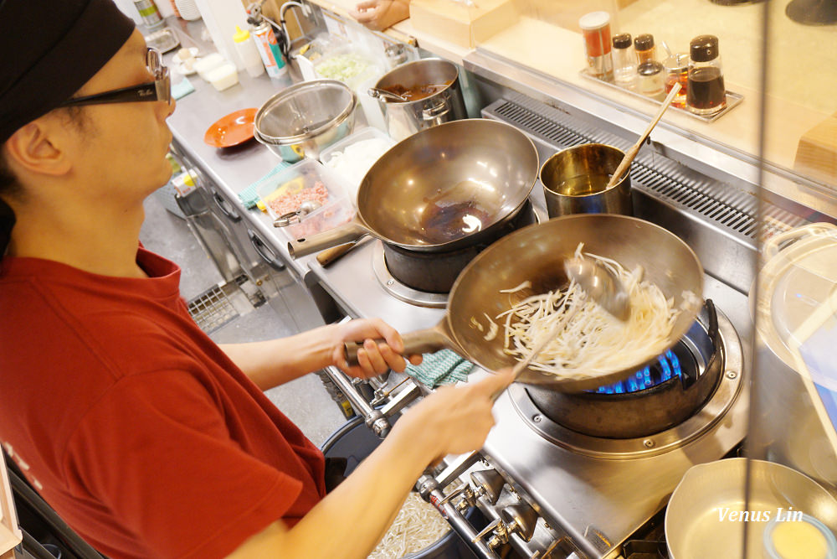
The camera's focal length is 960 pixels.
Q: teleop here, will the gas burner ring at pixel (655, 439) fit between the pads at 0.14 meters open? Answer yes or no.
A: No
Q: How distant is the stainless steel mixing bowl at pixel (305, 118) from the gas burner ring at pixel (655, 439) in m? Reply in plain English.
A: 1.12 meters
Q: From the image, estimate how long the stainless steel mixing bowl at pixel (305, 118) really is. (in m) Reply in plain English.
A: Maybe 0.23 meters.
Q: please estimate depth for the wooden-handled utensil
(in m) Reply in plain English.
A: Close to 1.30 meters.
